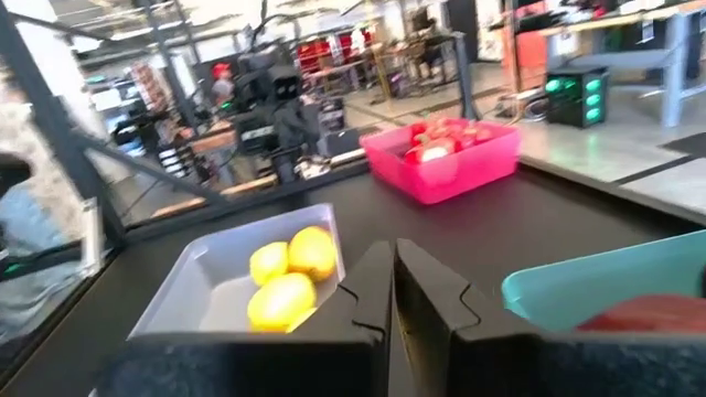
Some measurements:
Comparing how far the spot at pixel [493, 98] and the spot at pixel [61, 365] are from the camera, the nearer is the spot at pixel [61, 365].
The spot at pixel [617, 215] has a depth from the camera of 0.40m.
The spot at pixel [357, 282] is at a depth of 0.08m.
